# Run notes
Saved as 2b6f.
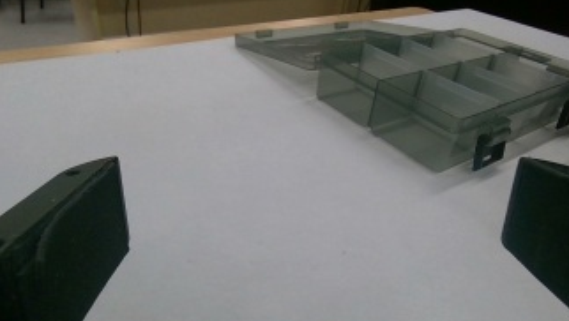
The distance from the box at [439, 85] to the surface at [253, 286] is 20 cm.
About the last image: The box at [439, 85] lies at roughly 28 cm from the camera.
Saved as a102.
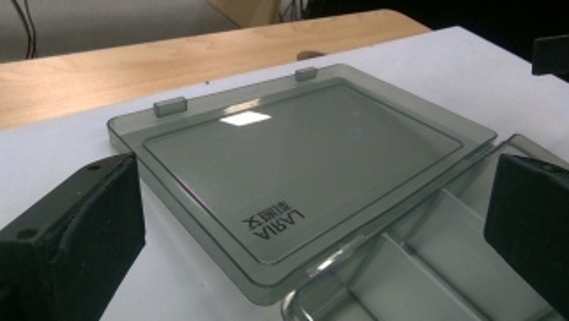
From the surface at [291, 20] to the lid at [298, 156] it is 174 cm.
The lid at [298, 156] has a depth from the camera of 23 cm.
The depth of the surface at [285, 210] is 19 cm.
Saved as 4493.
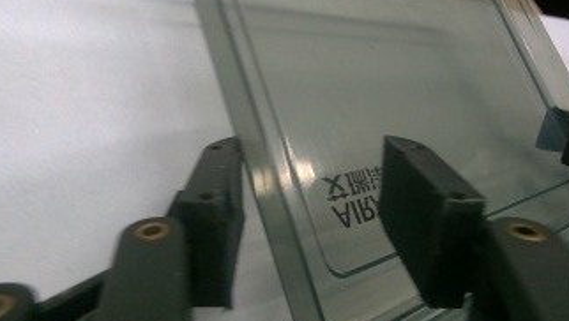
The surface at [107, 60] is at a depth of 12 cm.
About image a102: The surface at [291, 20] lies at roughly 184 cm from the camera.
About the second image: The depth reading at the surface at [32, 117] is 24 cm.
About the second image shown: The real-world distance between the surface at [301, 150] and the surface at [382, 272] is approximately 11 cm.
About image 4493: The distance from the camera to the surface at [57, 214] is 9 cm.
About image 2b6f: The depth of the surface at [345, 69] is 28 cm.
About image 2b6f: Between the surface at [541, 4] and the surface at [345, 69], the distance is 115 cm.
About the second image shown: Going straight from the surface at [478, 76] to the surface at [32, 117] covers 40 cm.
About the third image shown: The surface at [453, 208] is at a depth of 7 cm.
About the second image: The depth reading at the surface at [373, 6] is 127 cm.
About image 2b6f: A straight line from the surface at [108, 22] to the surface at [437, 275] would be 155 cm long.
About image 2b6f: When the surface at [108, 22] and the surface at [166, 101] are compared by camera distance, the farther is the surface at [108, 22].
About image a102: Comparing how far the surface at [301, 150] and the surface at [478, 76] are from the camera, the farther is the surface at [478, 76].
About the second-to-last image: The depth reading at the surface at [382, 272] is 15 cm.
